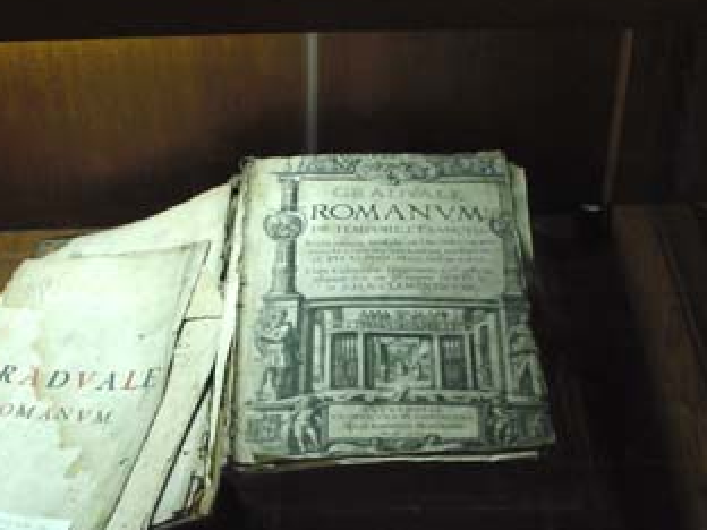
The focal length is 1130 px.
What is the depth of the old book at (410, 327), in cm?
87.0
